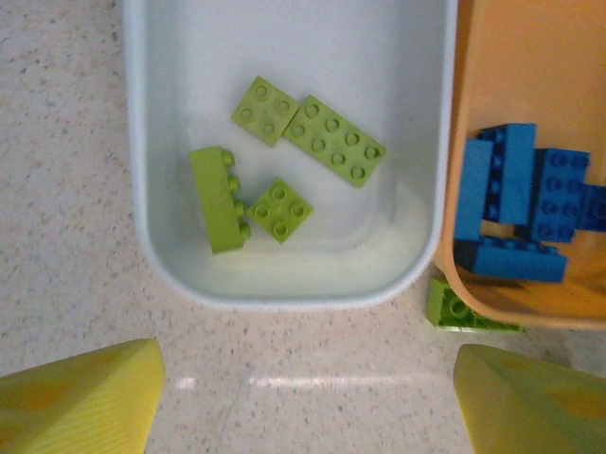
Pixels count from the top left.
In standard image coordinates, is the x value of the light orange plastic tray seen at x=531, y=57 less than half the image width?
No
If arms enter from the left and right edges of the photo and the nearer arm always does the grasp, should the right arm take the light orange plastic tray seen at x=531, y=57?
Yes
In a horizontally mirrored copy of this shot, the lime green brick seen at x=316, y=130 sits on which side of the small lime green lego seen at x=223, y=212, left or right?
Left
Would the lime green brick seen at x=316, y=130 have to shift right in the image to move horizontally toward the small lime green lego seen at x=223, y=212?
No
